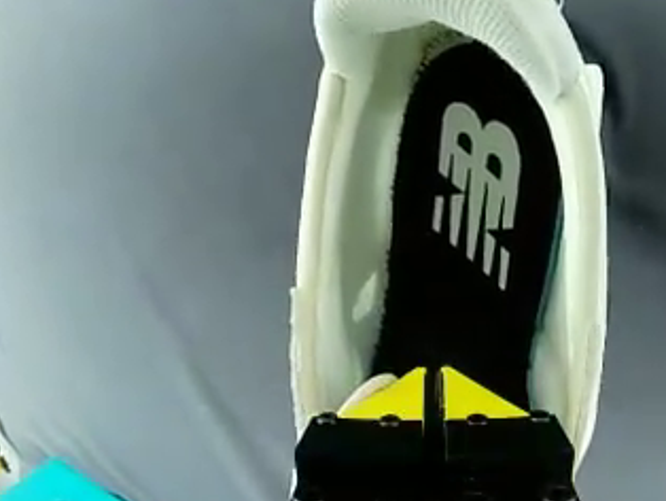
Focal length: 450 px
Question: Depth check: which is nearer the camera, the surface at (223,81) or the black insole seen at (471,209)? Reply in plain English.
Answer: That's the black insole seen at (471,209).

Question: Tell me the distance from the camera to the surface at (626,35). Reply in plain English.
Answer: Roughly 134 millimetres from the viewpoint.

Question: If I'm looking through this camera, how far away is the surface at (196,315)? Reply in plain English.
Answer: Its depth is about 254 millimetres.

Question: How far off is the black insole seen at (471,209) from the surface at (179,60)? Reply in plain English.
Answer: Close to 181 millimetres.

